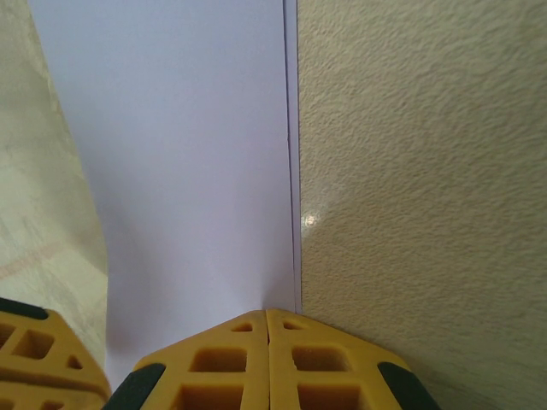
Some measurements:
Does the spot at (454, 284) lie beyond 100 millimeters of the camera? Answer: Nope.
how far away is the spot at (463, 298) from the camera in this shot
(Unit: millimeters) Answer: 55 millimeters.
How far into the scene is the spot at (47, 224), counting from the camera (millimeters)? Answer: 192 millimeters.
